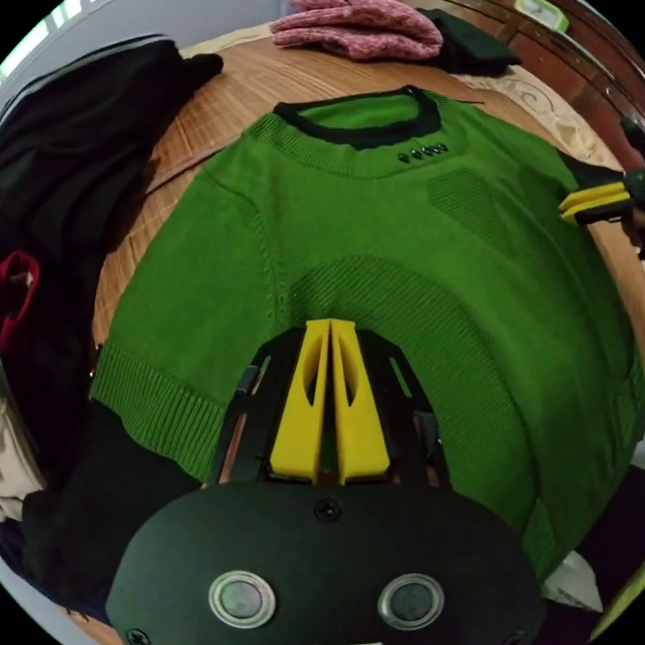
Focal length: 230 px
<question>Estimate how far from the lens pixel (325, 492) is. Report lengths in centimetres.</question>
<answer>Somewhere near 4.8 cm.</answer>
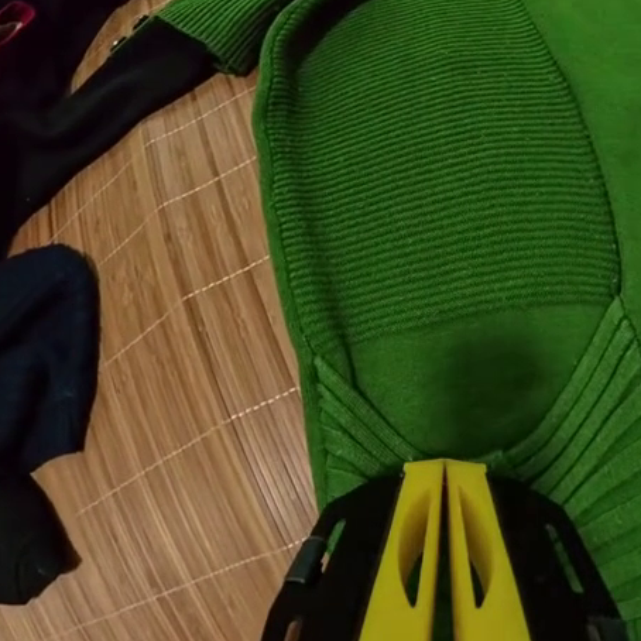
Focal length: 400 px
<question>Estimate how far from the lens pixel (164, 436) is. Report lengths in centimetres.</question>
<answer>Somewhere near 20.6 cm.</answer>
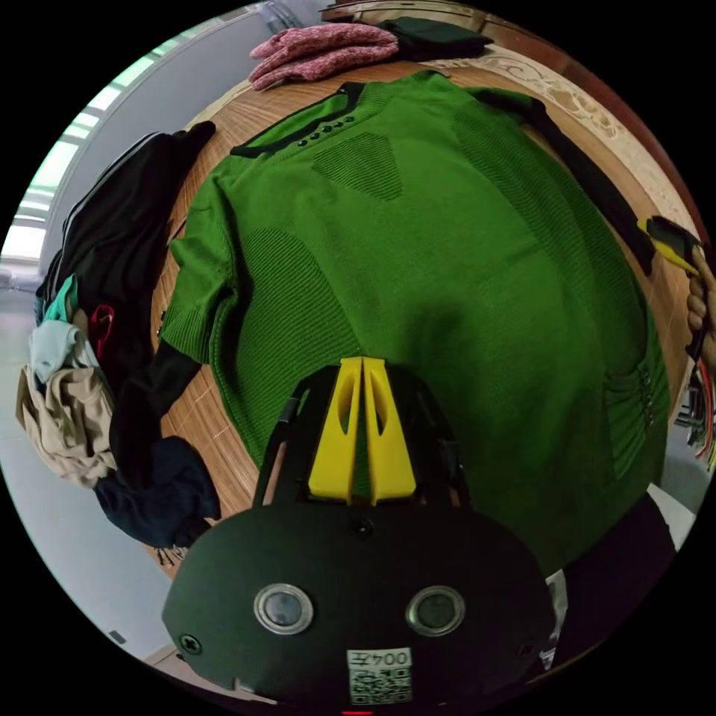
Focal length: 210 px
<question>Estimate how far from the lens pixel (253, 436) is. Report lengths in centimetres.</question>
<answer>Somewhere near 19.5 cm.</answer>
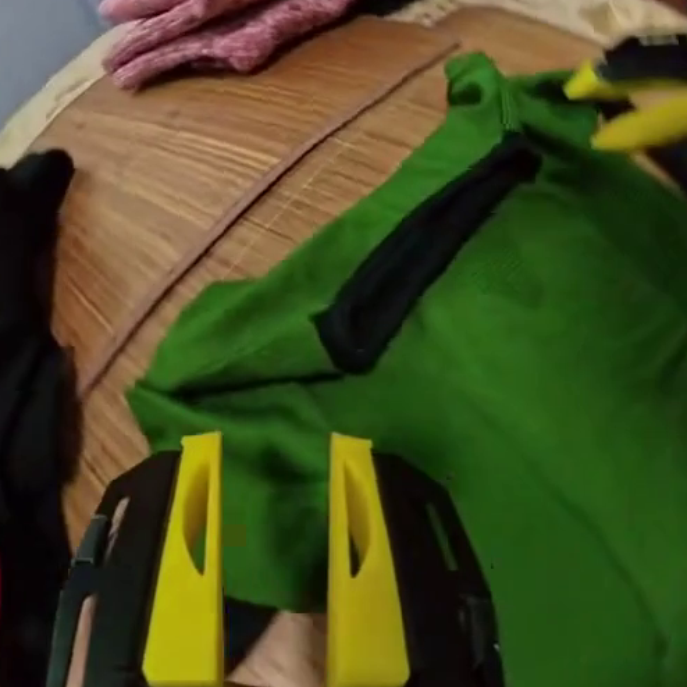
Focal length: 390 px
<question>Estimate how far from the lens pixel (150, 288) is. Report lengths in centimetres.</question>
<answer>Somewhere near 31.8 cm.</answer>
